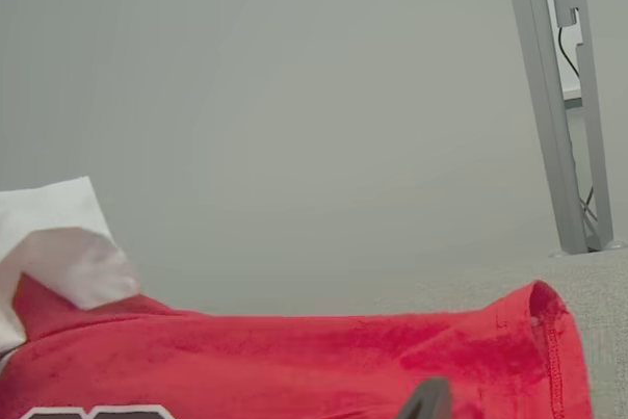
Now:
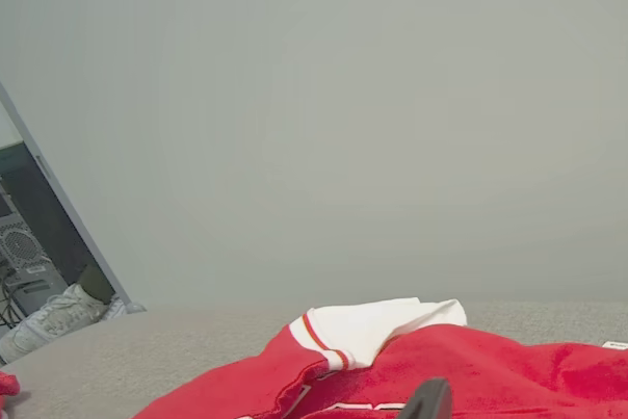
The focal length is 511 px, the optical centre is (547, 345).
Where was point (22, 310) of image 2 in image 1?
out of view
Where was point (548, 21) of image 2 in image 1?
out of view
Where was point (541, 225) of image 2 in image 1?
[405, 207]
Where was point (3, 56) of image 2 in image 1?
out of view
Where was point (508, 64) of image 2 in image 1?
[341, 45]
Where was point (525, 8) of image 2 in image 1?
out of view
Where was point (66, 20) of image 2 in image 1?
out of view
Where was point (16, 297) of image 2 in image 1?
out of view
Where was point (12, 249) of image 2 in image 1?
out of view
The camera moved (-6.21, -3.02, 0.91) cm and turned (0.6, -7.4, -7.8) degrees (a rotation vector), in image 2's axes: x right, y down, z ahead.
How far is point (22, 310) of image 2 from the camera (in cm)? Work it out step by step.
In image 1: out of view, so can't triangulate
Depth: about 125.0 cm
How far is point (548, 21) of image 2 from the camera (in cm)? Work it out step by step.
In image 1: out of view, so can't triangulate
Depth: about 53.1 cm
